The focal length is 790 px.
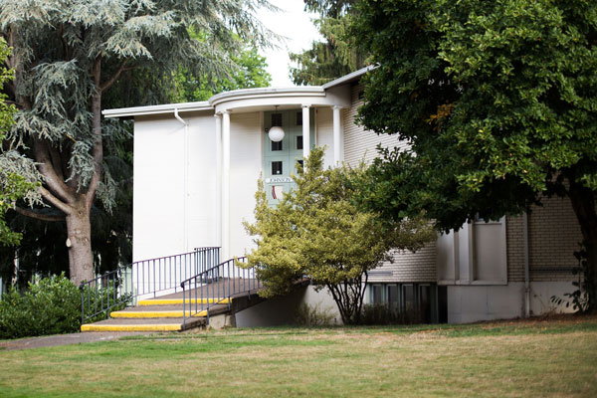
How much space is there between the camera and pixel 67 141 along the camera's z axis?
945 inches

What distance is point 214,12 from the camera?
2411cm

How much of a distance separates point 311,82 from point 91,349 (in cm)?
2328

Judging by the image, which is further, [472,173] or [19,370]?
[472,173]

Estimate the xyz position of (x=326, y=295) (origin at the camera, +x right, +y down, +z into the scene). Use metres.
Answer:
(0.68, 2.29, 18.72)

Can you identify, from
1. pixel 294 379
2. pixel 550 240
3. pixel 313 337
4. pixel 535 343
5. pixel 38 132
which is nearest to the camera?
pixel 294 379

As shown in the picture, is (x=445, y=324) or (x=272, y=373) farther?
(x=445, y=324)

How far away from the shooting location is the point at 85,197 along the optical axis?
23688 millimetres

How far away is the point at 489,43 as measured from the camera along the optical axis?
11.2m

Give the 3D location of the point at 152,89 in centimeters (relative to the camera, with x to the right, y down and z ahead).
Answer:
(-501, -378, 2702)

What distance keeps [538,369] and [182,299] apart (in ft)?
33.8

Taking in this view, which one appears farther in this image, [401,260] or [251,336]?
[401,260]

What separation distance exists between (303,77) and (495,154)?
2344cm

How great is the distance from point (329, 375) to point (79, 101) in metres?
17.2

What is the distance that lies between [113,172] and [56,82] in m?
3.83

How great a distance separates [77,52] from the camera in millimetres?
23375

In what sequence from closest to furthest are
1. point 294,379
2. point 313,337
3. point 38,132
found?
point 294,379
point 313,337
point 38,132

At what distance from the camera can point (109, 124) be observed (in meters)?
24.5

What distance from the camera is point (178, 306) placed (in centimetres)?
1675

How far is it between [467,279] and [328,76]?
18846 millimetres

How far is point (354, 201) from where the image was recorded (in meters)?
13.4

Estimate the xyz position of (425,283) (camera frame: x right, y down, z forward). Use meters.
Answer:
(2.87, 1.90, 17.80)

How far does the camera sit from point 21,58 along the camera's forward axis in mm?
22641
